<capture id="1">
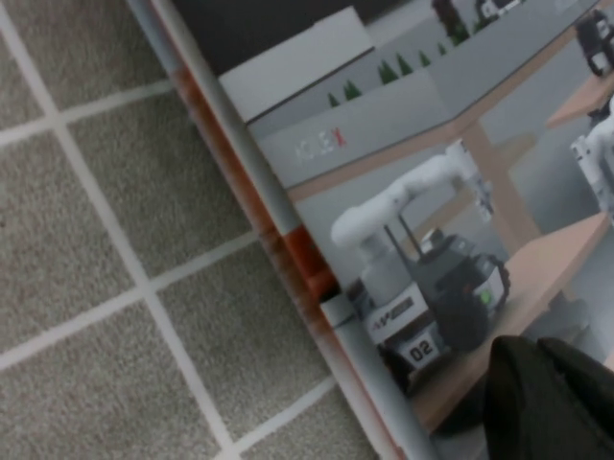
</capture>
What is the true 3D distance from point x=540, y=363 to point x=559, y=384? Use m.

0.007 m

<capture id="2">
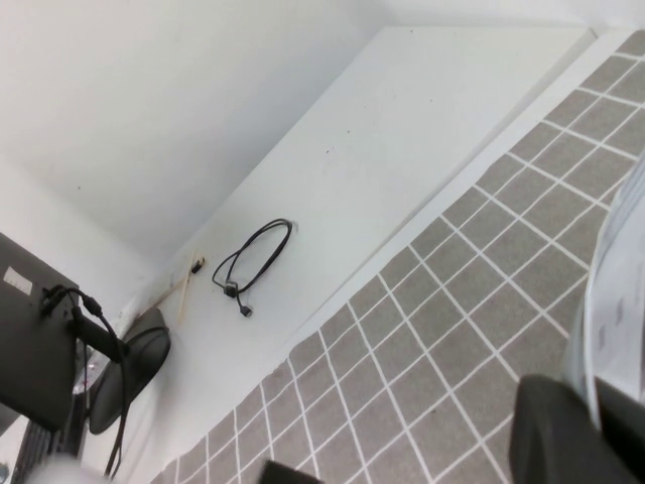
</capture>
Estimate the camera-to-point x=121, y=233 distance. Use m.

1.474 m

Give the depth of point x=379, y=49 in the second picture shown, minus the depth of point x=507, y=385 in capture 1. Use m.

0.948 m

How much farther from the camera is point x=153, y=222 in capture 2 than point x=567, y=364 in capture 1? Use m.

1.370 m

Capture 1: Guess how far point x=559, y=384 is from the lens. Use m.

0.091 m

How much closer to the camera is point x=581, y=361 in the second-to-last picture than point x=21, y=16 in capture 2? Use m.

1.092 m

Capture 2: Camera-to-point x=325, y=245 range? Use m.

0.705 m

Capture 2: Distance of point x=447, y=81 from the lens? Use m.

0.751 m

